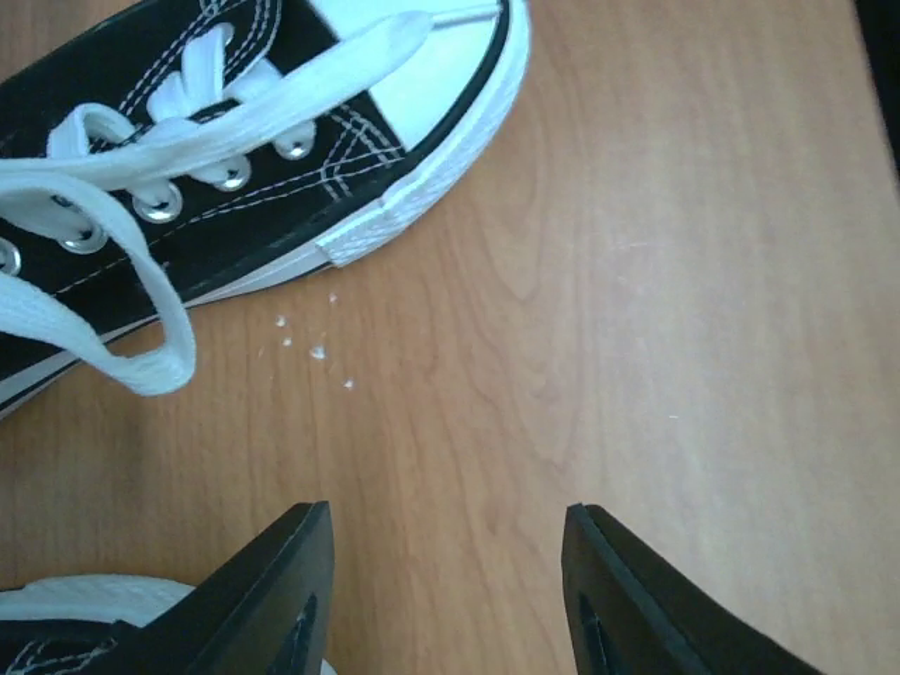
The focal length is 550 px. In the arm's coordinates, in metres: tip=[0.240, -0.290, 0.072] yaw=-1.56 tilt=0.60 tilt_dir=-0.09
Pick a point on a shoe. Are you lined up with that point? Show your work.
Shoe: pixel (207, 151)
Where the gripper would land if it went straight down: (434, 495)
Gap right in the picture ≈ -0.051 m
Gap up in the picture ≈ 0.077 m
Picture right, in the arm's axes = (cos(yaw), sin(yaw)) = (cos(-1.56), sin(-1.56)) = (0.011, -1.000)
Picture up, in the arm's axes = (-sin(yaw), cos(yaw)) = (1.000, 0.011)
Move = gap right × picture right + gap up × picture up = -0.051 × (0.011, -1.000) + 0.077 × (1.000, 0.011) = (0.076, 0.052) m
New position = tip + move = (0.240, -0.290) + (0.076, 0.052) = (0.316, -0.238) m
Length of the move = √(0.076² + 0.052²) = 0.092 m
Lined up (within 0.02 m)? 0.092 ≥ 0.02, so no
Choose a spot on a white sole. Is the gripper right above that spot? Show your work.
White sole: pixel (386, 217)
Where the gripper would land if it went straight down: (434, 495)
Gap right in the picture ≈ -0.014 m
Gap up in the picture ≈ 0.074 m
Picture right, in the arm's axes = (cos(yaw), sin(yaw)) = (cos(-1.56), sin(-1.56)) = (0.011, -1.000)
Picture up, in the arm's axes = (-sin(yaw), cos(yaw)) = (1.000, 0.011)
Move = gap right × picture right + gap up × picture up = -0.014 × (0.011, -1.000) + 0.074 × (1.000, 0.011) = (0.074, 0.015) m
New position = tip + move = (0.240, -0.290) + (0.074, 0.015) = (0.314, -0.275) m
Length of the move = √(0.074² + 0.015²) = 0.076 m
Lined up (within 0.02 m)? 0.076 ≥ 0.02, so no
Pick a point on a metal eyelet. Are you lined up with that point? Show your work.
Metal eyelet: pixel (163, 211)
Where the gripper would land if it went straight down: (434, 495)
Gap right in the picture ≈ -0.061 m
Gap up in the picture ≈ 0.065 m
Picture right, in the arm's axes = (cos(yaw), sin(yaw)) = (cos(-1.56), sin(-1.56)) = (0.011, -1.000)
Picture up, in the arm's axes = (-sin(yaw), cos(yaw)) = (1.000, 0.011)
Move = gap right × picture right + gap up × picture up = -0.061 × (0.011, -1.000) + 0.065 × (1.000, 0.011) = (0.064, 0.062) m
New position = tip + move = (0.240, -0.290) + (0.064, 0.062) = (0.304, -0.228) m
Length of the move = √(0.064² + 0.062²) = 0.089 m
Lined up (within 0.02 m)? 0.089 ≥ 0.02, so no
